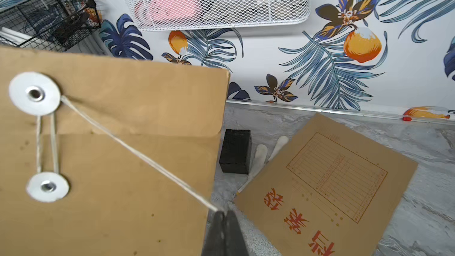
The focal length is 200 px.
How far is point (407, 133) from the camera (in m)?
0.505
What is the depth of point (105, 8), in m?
0.659
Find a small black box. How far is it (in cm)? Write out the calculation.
Pixel: (236, 150)
Edge pixels: (233, 172), (237, 130)
Apparent size = sqrt((237 - 233)^2 + (172 - 130)^2) = 42 px
Real size: about 10.6 cm
Depth = focal length * real size / apparent size = 200 * 10.6 / 42 = 50.5 cm
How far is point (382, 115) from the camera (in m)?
0.558
